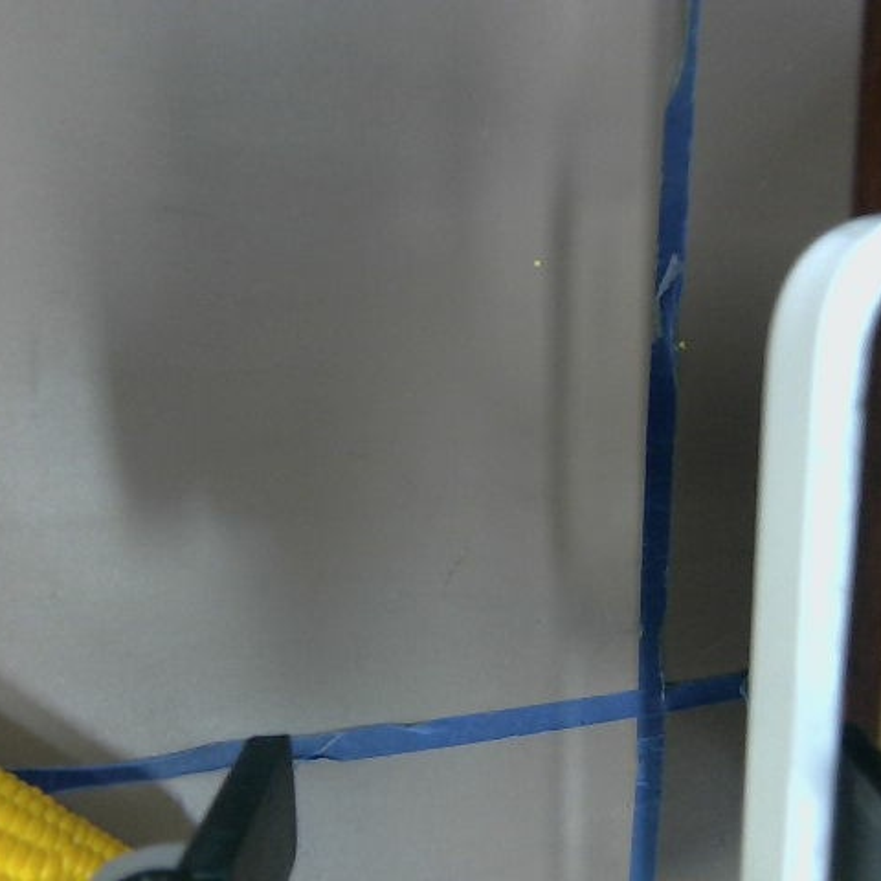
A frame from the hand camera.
Input: In the image seen by the wrist camera, must the arm shift upward or downward to aim at the white handle?
Output: up
Input: Looking at this frame, should the TCP go left to align with the white handle?
Output: no
Input: Give the depth of the white handle relative to the camera. Report lengths in m.
Output: about 0.114 m
